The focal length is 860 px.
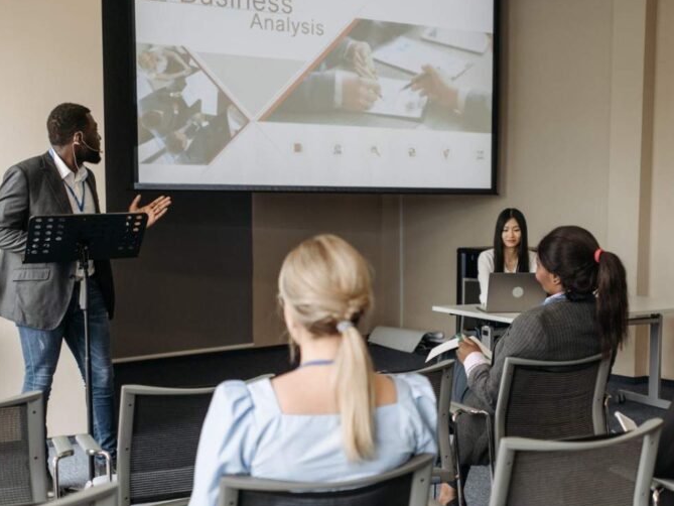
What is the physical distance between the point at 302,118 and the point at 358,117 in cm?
43

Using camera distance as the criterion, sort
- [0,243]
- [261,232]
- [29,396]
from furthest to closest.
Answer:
[261,232]
[0,243]
[29,396]

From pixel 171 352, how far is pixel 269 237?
123 centimetres

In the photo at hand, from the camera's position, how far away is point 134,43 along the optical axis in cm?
483

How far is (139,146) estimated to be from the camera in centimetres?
492

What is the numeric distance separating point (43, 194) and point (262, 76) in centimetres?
199

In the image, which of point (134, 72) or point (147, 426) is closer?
point (147, 426)

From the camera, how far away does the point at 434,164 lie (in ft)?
20.0

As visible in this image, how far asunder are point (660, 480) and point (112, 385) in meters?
2.59

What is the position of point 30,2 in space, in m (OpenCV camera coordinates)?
(-1.42, -1.17, 4.10)

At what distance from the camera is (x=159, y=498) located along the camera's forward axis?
87.8 inches

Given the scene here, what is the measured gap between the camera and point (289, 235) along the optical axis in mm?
7324

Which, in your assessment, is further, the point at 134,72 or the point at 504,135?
the point at 504,135

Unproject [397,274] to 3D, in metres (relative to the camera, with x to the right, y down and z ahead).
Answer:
(0.55, 0.20, 7.82)

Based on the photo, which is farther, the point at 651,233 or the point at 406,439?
the point at 651,233

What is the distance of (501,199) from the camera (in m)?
6.68

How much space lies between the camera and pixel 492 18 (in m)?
6.20

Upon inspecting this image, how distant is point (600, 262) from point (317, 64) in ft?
9.96

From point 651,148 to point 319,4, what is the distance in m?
2.43

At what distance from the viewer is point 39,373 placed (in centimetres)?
372

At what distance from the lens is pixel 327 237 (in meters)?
1.57

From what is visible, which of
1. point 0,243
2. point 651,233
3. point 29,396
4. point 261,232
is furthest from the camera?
point 261,232

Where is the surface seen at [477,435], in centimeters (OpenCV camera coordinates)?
(47, 62, 289)
